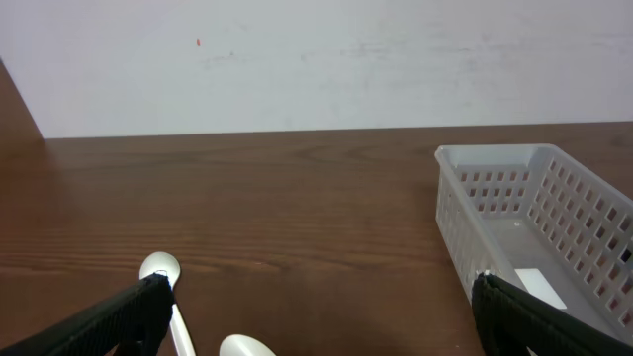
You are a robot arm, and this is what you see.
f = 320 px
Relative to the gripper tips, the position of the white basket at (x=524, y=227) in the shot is higher.
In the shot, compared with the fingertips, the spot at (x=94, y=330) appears lower.
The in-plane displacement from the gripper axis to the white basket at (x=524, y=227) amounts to 23.1 centimetres right and 13.5 centimetres down.
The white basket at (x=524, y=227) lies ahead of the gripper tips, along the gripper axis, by 22.6 centimetres.
